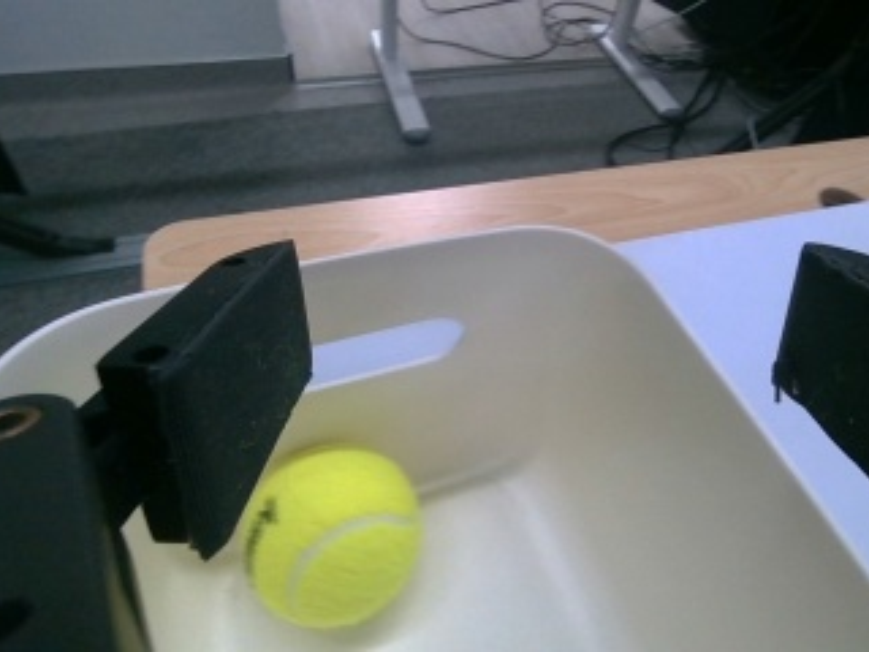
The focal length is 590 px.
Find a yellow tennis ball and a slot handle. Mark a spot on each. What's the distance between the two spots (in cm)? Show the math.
Yellow tennis ball: at (332, 536), depth ≈ 20.3 cm
Slot handle: at (386, 349), depth ≈ 32.1 cm
Difference in the image plane ≈ 6.1 cm
Depth difference = 32.1 - 20.3 = 11.8 cm
Total distance = √(difference in the image plane² + depth difference²) = √(6.1² + 11.8²) = 13.3 cm
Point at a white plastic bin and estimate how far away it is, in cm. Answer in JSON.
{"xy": [639, 449], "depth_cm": 21.0}
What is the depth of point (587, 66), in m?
1.947
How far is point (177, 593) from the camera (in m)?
0.228
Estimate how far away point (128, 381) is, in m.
0.063
